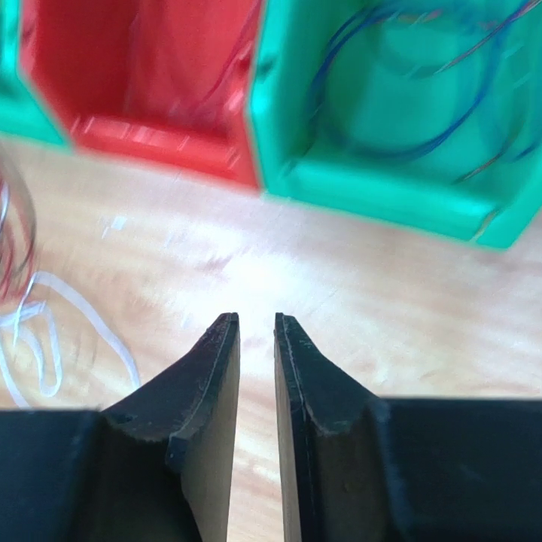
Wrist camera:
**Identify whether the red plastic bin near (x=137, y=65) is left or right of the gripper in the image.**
left

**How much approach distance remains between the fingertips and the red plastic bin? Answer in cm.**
20.2cm

